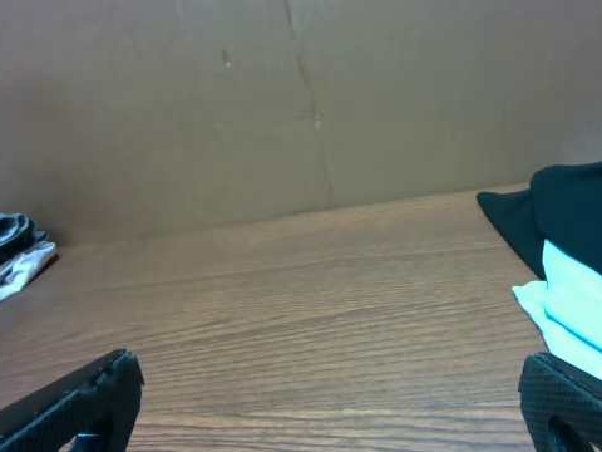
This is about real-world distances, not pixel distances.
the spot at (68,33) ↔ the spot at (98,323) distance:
398mm
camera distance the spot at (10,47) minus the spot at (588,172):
100mm
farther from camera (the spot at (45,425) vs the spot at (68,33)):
the spot at (68,33)
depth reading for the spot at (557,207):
455mm
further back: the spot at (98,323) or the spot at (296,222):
the spot at (296,222)
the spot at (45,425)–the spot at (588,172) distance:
611mm
